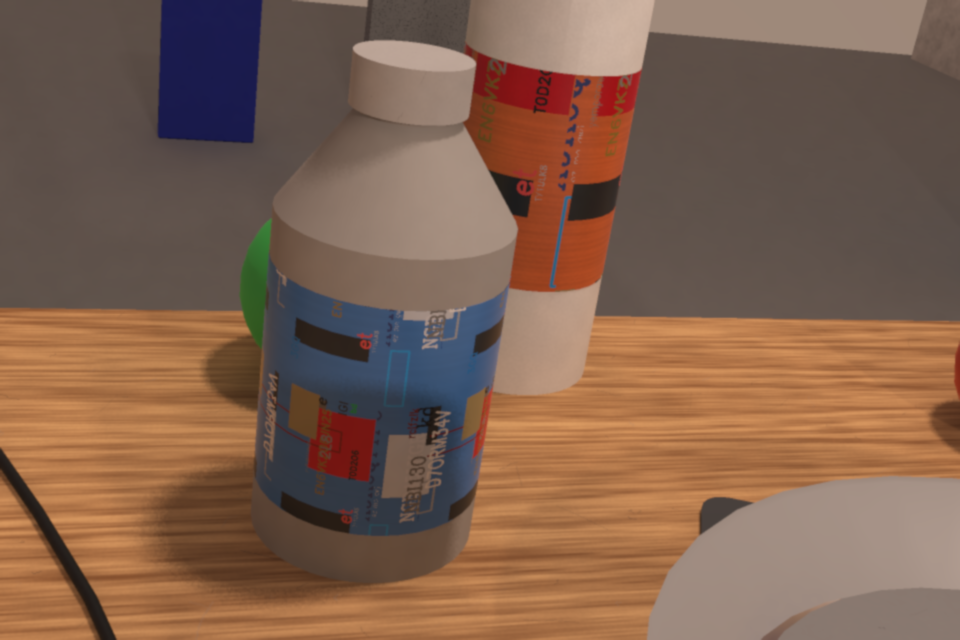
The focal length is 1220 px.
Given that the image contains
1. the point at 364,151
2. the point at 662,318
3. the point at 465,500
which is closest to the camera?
the point at 364,151

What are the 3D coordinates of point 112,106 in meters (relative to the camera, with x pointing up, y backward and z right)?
(0.516, -2.955, -0.887)

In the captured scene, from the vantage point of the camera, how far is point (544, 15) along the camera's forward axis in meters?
0.379

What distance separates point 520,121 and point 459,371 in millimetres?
118

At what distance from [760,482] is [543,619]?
11.3cm

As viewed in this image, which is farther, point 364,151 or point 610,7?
point 610,7

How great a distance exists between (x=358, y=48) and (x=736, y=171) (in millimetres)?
2994

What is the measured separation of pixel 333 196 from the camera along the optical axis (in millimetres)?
290

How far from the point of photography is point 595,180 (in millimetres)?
406

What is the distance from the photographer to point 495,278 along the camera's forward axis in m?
0.303

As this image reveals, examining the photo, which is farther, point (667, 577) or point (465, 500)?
point (465, 500)

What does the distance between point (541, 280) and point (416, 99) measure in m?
0.139

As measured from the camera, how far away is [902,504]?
1.153 ft

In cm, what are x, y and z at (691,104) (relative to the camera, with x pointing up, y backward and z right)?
(67.3, -382.3, 66.1)

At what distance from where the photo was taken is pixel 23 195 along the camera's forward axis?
234.3 cm

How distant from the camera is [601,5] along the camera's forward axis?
0.378 meters

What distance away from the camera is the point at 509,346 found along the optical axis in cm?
42.4

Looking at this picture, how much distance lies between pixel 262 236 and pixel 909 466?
0.234 meters

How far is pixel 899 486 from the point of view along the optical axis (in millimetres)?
355

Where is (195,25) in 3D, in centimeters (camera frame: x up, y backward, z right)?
(64.7, -269.0, -62.5)

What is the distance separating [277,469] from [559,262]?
137mm

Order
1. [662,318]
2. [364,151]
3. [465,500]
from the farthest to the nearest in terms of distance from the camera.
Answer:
1. [662,318]
2. [465,500]
3. [364,151]
